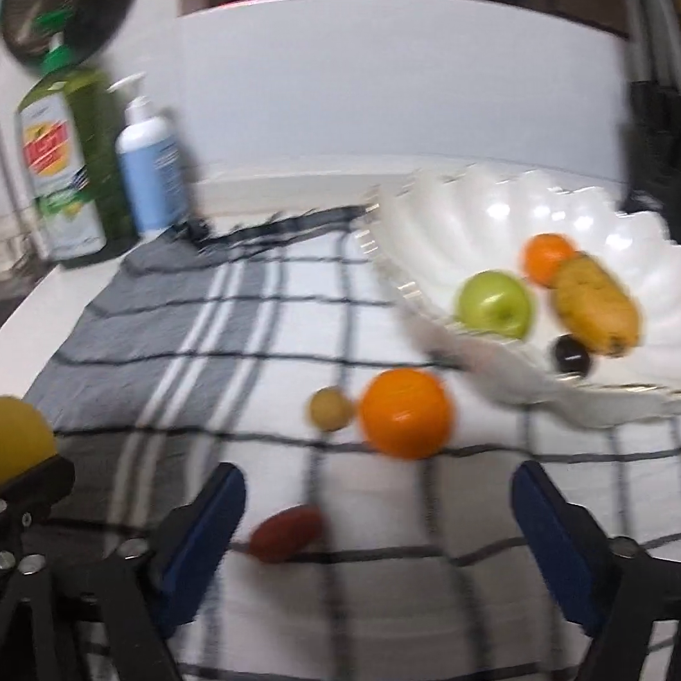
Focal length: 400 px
The tangerine at (405, 413) less wide than 2.9 centimetres?
=> No.
How much distance lies between the tangerine at (405, 413) and the green apple at (495, 302), point to point (cm)? Just the number.
=> 8.5
